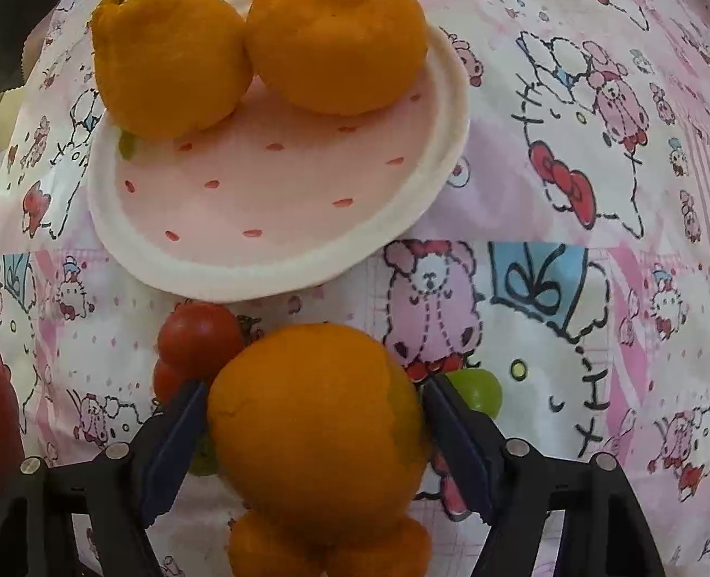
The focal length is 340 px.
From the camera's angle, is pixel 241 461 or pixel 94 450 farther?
pixel 94 450

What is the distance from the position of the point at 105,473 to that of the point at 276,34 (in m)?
0.15

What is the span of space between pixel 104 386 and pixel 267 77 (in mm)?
177

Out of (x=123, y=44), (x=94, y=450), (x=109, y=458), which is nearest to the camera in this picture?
(x=109, y=458)

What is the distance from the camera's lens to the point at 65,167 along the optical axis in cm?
16.3

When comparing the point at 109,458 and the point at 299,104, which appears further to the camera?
the point at 299,104

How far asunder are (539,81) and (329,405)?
0.19 meters

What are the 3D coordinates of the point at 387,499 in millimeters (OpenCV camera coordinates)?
(12, 65, 90)

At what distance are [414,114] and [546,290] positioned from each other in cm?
9.8

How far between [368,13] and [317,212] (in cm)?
8.9

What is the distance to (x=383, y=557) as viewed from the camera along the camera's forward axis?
0.306 feet

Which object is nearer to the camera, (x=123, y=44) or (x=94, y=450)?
(x=123, y=44)

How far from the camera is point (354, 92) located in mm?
118

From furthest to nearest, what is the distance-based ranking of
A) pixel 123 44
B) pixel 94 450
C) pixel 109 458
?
pixel 94 450 > pixel 123 44 > pixel 109 458

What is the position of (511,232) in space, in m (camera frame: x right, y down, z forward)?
(0.069, -0.025, 0.136)

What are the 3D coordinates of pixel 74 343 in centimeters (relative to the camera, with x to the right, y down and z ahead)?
(-16.4, 3.2, 14.6)

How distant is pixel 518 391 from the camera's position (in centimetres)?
12.9

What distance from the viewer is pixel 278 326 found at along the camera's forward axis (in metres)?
0.14

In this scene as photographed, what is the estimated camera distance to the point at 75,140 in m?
0.17

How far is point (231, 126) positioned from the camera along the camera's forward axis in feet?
0.52

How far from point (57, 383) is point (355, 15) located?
25.1 centimetres

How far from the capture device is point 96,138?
13.8cm

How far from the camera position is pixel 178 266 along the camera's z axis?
0.420 ft
